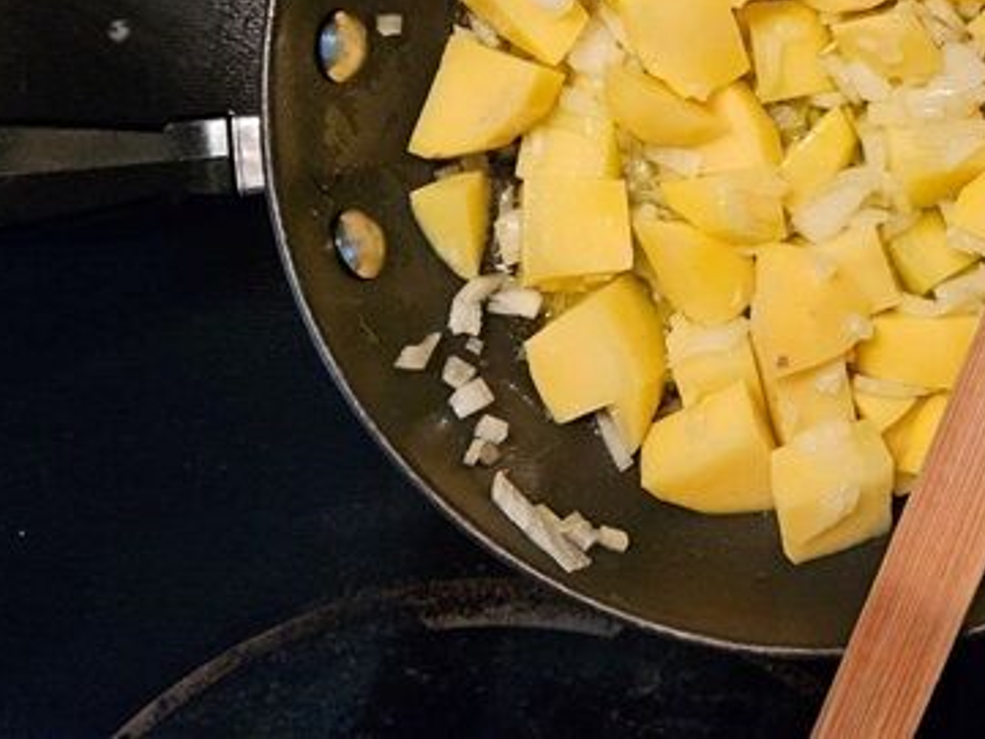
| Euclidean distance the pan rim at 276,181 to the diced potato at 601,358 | 3.6 in. |
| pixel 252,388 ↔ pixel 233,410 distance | 0.3 in. |
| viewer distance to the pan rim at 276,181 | 24.0 in. |
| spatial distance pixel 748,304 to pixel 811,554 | 2.5 in. |
